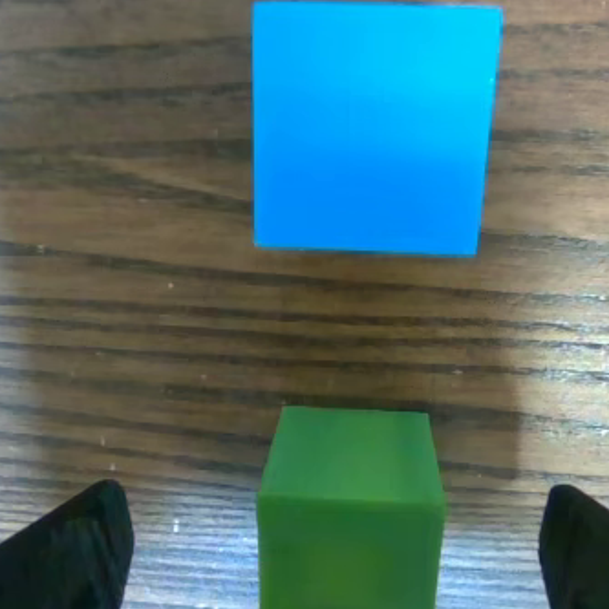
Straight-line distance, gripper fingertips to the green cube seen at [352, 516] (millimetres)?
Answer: That's about 20 mm.
